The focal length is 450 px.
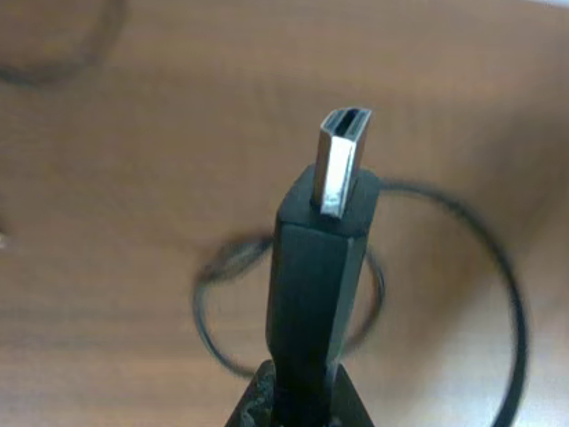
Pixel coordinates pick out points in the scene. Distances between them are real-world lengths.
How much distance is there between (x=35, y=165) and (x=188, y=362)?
8.84 inches

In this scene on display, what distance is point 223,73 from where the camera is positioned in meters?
0.444

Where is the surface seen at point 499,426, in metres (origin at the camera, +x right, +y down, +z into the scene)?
(0.232, 0.230, 0.462)

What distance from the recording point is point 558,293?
19.12 inches

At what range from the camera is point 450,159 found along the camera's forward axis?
47.7cm

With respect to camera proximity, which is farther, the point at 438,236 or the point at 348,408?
the point at 438,236

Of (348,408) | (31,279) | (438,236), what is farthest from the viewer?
(438,236)

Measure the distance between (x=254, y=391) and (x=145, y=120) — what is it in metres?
0.391

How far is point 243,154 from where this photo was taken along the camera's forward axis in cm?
44.2

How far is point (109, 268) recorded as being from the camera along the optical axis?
0.414 metres

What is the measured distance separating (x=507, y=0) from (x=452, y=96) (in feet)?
0.448

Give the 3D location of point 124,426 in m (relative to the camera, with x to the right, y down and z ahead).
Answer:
(-0.143, 0.192, 0.404)

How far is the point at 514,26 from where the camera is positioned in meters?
0.500

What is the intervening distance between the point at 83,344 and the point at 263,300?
164mm

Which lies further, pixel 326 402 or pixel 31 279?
pixel 31 279

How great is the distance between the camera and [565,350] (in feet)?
1.581

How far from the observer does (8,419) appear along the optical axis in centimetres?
39.0

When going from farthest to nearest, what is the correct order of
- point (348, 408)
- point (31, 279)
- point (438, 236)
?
1. point (438, 236)
2. point (31, 279)
3. point (348, 408)

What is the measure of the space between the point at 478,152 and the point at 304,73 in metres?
0.208

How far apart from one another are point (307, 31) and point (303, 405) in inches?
17.26

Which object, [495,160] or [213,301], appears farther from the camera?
[495,160]

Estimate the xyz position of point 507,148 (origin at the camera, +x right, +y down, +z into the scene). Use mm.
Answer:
(250, -73, 489)

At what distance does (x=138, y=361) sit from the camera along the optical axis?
0.411 metres
